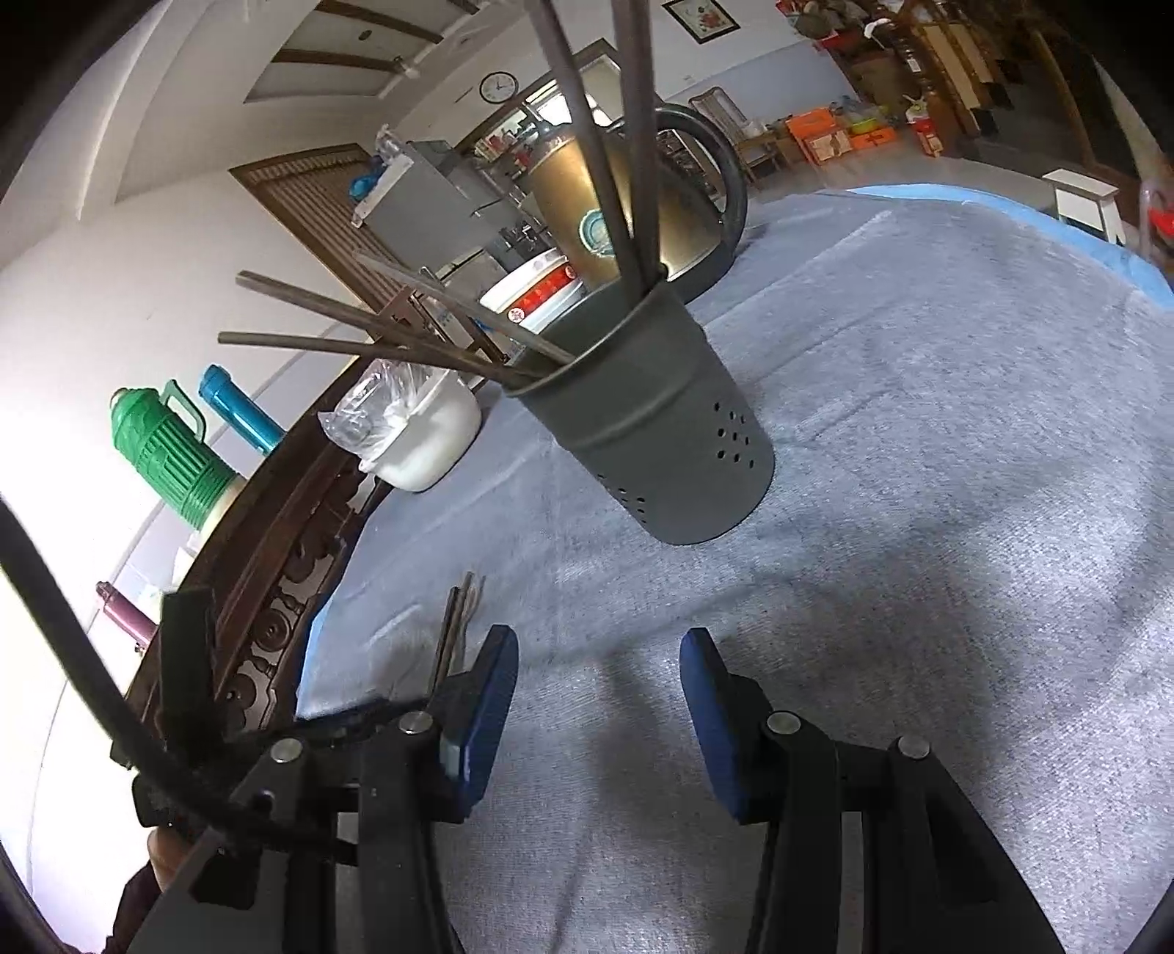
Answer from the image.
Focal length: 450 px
- How broad is the dark grey perforated utensil holder in mm?
- 66mm
- Please estimate how far the dark grey perforated utensil holder at <646, 409> lies from the bronze kettle at <698, 236>. Measure in mm.
- 309mm
- Between the bronze kettle and the dark grey perforated utensil holder, which is at greater depth?
- The bronze kettle
- Tell me how far into the scene the dark chopstick at <629, 276> sits, measured from the camera. Measure in mm.
- 130mm
